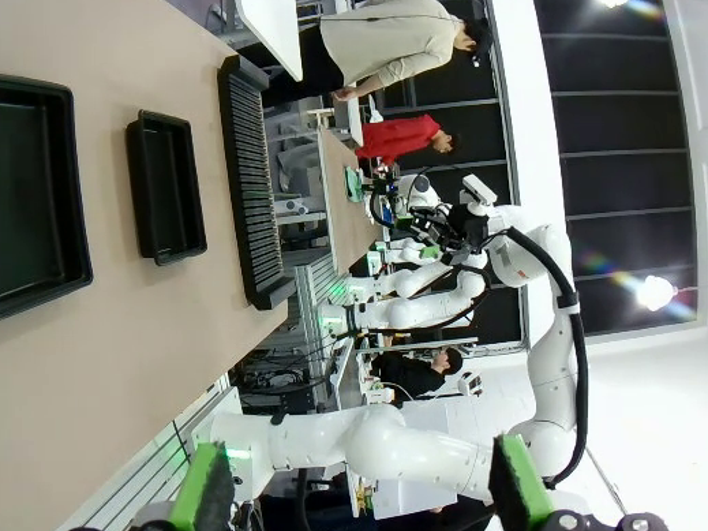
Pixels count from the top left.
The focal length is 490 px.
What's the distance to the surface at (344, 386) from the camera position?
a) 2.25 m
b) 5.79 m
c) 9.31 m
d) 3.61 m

a) 2.25 m

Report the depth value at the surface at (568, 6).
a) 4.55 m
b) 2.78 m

a) 4.55 m

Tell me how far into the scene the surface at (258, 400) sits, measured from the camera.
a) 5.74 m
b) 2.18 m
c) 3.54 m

b) 2.18 m

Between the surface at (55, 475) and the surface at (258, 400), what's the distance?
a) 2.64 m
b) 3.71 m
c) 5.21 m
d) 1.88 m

d) 1.88 m

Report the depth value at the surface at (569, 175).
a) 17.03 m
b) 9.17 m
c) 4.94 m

c) 4.94 m

